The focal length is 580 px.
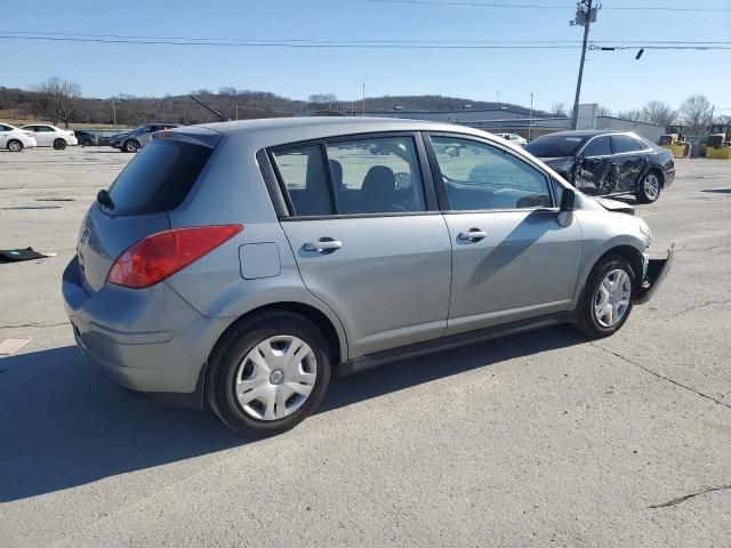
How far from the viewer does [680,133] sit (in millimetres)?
48375

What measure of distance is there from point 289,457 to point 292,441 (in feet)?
0.52

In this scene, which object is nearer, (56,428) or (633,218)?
(56,428)

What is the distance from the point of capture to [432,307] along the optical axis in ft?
12.1

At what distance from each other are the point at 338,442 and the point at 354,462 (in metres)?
0.23

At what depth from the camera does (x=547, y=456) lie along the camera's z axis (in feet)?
10.1

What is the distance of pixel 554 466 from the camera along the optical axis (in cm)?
299

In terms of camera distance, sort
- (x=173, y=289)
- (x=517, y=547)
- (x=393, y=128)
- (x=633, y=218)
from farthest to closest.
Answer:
(x=633, y=218) > (x=393, y=128) > (x=173, y=289) > (x=517, y=547)

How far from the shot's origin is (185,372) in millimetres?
2994

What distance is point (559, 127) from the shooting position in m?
71.4

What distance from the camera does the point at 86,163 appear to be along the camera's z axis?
24.9m

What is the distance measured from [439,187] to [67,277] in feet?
7.92

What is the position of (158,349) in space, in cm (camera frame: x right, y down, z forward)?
(-104, 38, 292)

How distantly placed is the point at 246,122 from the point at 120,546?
7.87ft

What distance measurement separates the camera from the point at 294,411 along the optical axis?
10.9 ft

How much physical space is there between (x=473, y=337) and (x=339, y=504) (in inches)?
65.0

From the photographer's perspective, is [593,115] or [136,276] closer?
[136,276]

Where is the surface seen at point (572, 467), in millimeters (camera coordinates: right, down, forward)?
(1061, 991, 2980)

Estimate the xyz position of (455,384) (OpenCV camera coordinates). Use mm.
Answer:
(607, 746, 3943)

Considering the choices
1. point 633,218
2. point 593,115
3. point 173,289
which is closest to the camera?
point 173,289

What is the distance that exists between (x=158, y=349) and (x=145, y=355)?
71 mm

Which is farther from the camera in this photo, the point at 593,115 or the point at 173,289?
the point at 593,115

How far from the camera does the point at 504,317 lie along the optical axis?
406 centimetres
